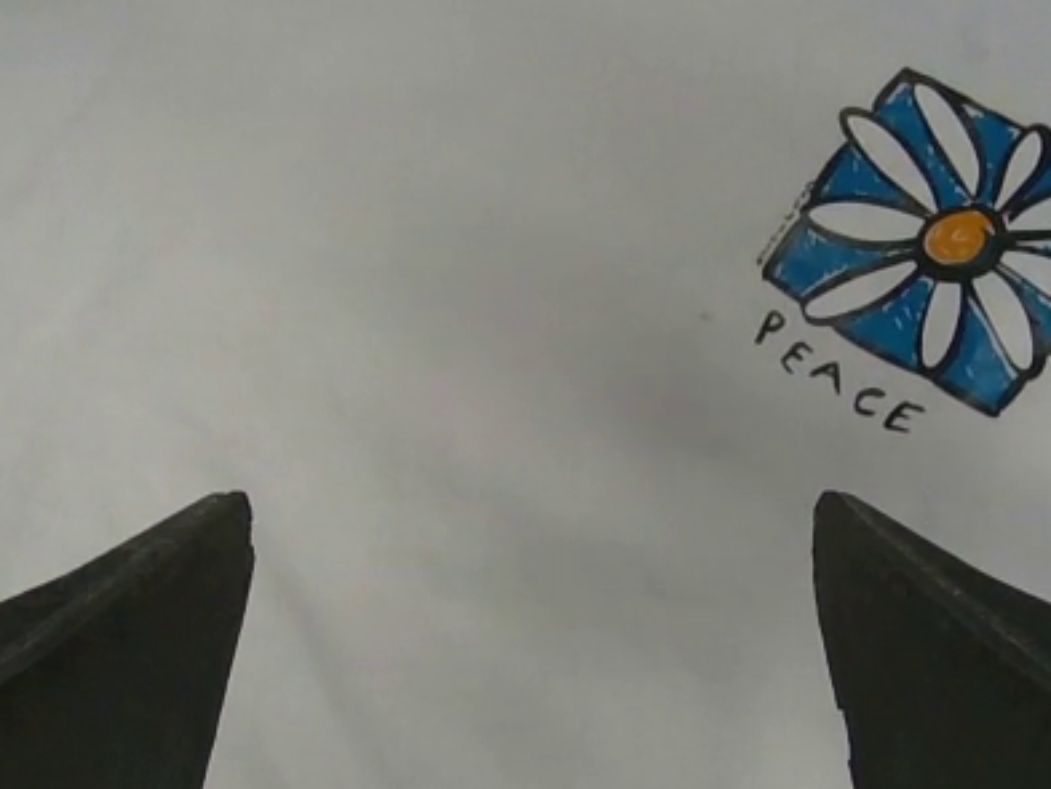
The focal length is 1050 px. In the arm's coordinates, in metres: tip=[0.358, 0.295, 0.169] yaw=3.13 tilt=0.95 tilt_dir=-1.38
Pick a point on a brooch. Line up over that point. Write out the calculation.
Brooch: pixel (961, 236)
Going straight down, the gripper lands at: (679, 479)
Error right in the image ≈ 0.075 m
Error up in the image ≈ 0.065 m
Image right, in the arm's axes = (cos(yaw), sin(yaw)) = (cos(3.13), sin(3.13)) = (-1.000, 0.012)
Image up, in the arm's axes = (-sin(yaw), cos(yaw)) = (-0.012, -1.000)
Move = error right × image right + error up × image up = 0.075 × (-1.000, 0.012) + 0.065 × (-0.012, -1.000) = (-0.076, -0.064) m
New position = tip + move = (0.358, 0.295) + (-0.076, -0.064) = (0.282, 0.231) m
Distance to move = √((-0.076)² + (-0.064)²) = 0.099 m
Already lined up (within 0.02 m)? 0.099 ≥ 0.02, so no
